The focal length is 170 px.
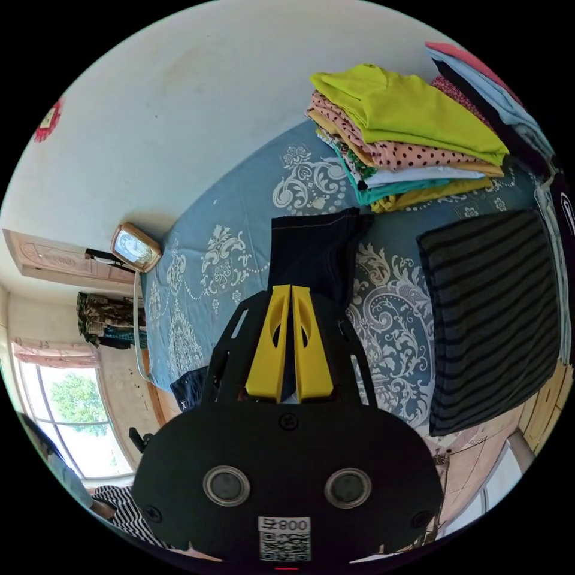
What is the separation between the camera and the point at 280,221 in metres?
0.416

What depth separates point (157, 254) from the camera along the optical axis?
2.953 ft

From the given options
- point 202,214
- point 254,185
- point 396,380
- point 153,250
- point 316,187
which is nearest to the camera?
point 396,380

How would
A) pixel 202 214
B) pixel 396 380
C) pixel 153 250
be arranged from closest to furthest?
pixel 396 380
pixel 202 214
pixel 153 250

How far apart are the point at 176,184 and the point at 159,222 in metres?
0.330

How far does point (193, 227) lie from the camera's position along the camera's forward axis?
0.716 metres

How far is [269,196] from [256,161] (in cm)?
23.5

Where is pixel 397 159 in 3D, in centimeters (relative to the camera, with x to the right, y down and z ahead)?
(14.2, -17.1, 14.8)

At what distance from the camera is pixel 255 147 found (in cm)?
55.5

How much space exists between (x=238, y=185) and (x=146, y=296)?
1104 mm

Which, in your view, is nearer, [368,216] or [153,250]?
[368,216]

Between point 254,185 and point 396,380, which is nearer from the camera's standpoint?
point 396,380

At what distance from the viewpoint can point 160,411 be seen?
219.8 centimetres

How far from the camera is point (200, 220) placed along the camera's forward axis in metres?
0.687

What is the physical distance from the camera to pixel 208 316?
0.583 metres

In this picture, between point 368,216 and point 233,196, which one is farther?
point 233,196

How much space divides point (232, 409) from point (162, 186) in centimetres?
99.0

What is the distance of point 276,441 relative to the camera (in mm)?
39

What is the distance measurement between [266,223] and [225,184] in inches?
14.60

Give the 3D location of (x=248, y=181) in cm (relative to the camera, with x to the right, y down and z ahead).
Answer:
(-14.6, -41.8, 54.7)

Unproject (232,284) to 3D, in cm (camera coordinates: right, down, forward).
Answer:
(-17.9, -2.7, 53.0)

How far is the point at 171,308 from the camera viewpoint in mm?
763

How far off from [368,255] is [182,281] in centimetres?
77.9
